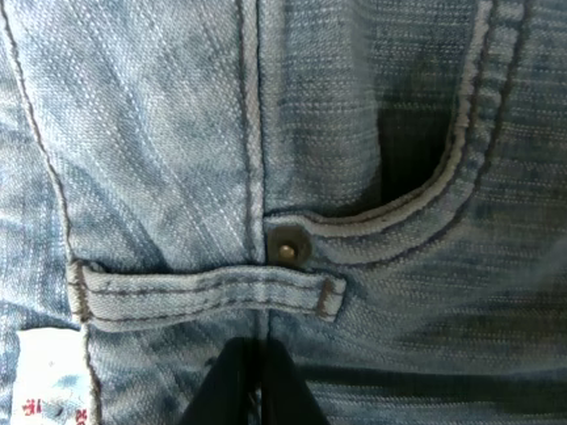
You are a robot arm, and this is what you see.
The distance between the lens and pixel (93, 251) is 89 mm.
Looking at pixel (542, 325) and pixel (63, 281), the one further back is pixel (542, 325).
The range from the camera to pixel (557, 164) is 99 mm.
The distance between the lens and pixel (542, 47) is 91 mm.
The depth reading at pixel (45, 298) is 90 mm.
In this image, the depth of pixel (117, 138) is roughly 84 mm.
